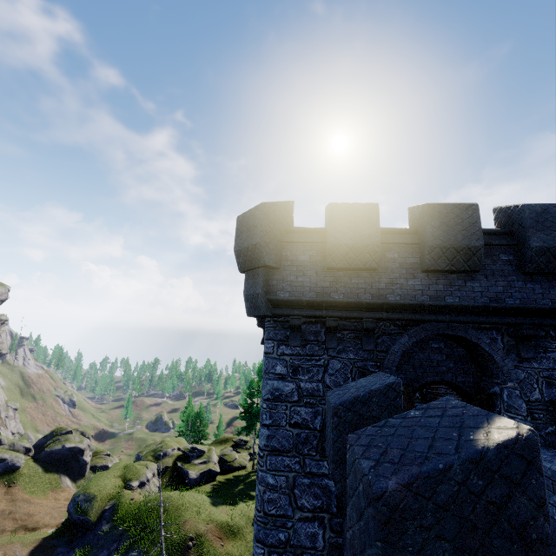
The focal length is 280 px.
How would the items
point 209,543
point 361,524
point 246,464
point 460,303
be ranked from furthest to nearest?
point 246,464
point 209,543
point 460,303
point 361,524

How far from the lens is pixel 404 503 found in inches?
81.0

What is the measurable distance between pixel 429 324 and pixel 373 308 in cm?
163

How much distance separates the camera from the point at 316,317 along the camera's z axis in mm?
7805

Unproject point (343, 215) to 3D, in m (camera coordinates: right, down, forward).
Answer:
(1.79, -1.71, 7.57)

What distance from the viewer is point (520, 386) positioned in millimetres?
7164

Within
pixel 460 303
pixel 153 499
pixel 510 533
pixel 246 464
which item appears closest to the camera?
pixel 510 533

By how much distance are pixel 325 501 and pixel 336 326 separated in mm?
4349

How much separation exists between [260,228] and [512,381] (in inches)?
303

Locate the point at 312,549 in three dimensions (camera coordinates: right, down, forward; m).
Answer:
(0.83, 6.60, 6.75)

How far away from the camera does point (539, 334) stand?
7402 mm

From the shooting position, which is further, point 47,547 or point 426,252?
point 47,547

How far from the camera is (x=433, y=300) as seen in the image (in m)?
7.37

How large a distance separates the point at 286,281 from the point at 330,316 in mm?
1563

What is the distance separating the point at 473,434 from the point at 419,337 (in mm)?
5683

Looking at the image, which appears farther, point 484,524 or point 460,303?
point 460,303

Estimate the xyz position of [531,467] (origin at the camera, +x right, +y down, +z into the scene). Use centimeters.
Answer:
(186, 139, 204)

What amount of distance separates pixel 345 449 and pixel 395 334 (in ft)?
12.6

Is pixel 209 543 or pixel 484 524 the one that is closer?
pixel 484 524

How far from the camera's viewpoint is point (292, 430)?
7383mm

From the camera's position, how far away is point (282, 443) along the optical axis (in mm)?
7332

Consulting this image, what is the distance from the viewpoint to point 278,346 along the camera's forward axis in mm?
7902

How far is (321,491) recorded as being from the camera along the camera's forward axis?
7016 mm
